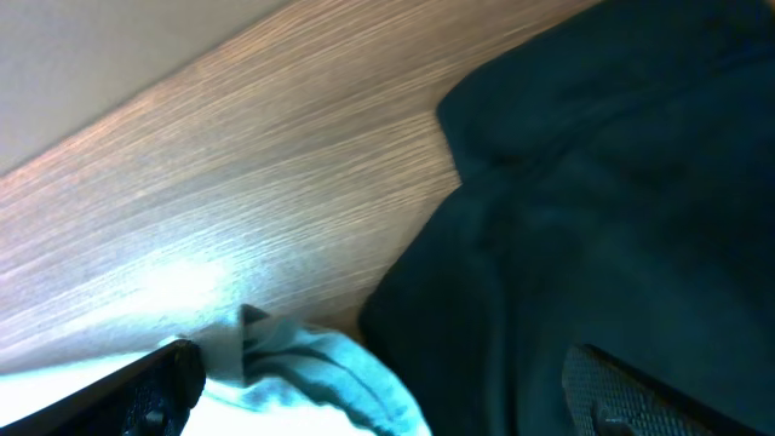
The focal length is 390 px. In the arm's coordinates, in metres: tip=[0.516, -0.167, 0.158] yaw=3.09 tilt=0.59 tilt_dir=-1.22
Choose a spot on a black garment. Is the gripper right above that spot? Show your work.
Black garment: pixel (596, 242)
Going straight down, the gripper lands at: (449, 298)
Error right in the image ≈ 0.087 m
Error up in the image ≈ 0.034 m
Image right, in the arm's axes = (cos(yaw), sin(yaw)) = (cos(3.09), sin(3.09)) = (-0.999, 0.052)
Image up, in the arm's axes = (-sin(yaw), cos(yaw)) = (-0.052, -0.999)
Move = error right × image right + error up × image up = 0.087 × (-0.999, 0.052) + 0.034 × (-0.052, -0.999) = (-0.089, -0.029) m
New position = tip + move = (0.516, -0.167) + (-0.089, -0.029) = (0.427, -0.196) m
Length of the move = √((-0.089)² + (-0.029)²) = 0.094 m
Lined up (within 0.02 m)? 0.094 ≥ 0.02, so no
